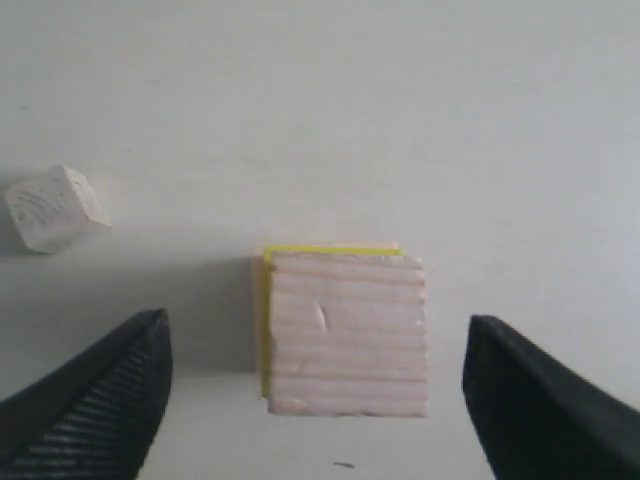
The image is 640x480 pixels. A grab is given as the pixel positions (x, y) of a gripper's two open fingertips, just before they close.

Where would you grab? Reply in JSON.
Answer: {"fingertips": [[232, 322], [431, 325]]}

